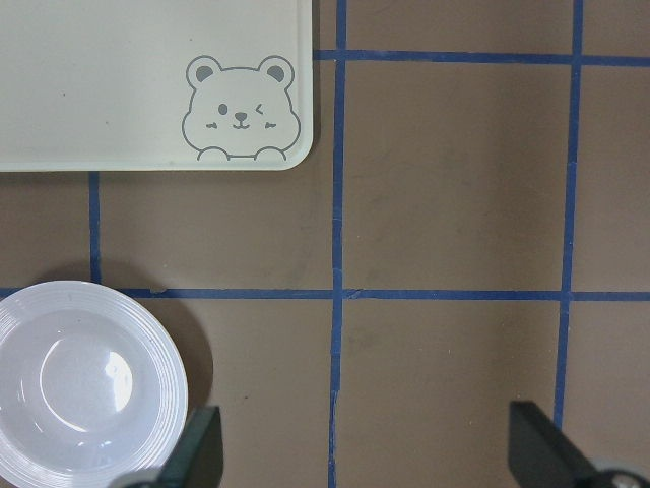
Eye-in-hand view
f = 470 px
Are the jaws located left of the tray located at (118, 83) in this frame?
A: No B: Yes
A

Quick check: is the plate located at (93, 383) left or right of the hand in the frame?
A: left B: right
A

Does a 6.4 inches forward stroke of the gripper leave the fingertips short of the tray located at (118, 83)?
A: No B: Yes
B

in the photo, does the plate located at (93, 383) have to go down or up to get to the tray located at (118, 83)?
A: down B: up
B

